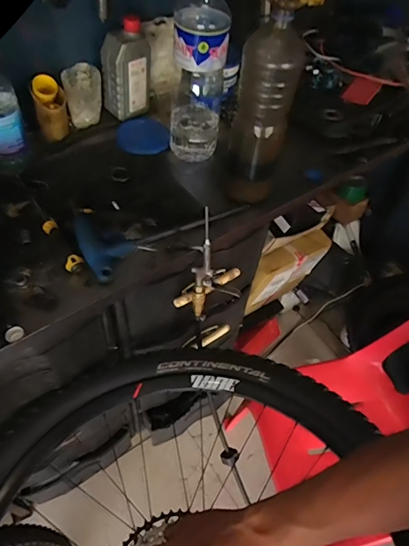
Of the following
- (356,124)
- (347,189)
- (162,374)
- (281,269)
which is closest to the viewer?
(162,374)

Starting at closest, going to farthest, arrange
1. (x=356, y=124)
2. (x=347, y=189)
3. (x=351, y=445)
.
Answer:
(x=351, y=445) → (x=356, y=124) → (x=347, y=189)

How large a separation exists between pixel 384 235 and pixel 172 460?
0.964 metres

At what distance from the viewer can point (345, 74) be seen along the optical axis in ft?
2.996

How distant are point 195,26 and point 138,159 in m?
0.251

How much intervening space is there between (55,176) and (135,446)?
33.84 inches

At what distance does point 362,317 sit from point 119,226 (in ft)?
3.111

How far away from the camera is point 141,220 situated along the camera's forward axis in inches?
27.04

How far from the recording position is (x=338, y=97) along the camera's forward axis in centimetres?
90.1

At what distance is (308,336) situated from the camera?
60.73 inches

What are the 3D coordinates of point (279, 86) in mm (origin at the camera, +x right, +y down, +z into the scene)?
(106, -261, 583)

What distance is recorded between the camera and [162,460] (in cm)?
126.3

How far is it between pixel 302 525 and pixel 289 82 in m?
0.546

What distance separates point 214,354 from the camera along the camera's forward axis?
29.43 inches

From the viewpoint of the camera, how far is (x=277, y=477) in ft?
3.063

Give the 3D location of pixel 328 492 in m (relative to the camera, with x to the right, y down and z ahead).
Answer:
(0.122, 0.216, 0.410)

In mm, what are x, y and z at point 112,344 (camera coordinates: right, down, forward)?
(-165, 128, 748)

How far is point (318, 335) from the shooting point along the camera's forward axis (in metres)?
1.563

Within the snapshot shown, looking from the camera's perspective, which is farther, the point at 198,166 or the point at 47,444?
the point at 198,166

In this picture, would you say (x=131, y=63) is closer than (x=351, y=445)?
No

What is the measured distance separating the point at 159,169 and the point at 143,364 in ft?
1.170

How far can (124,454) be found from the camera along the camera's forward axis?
3.990ft
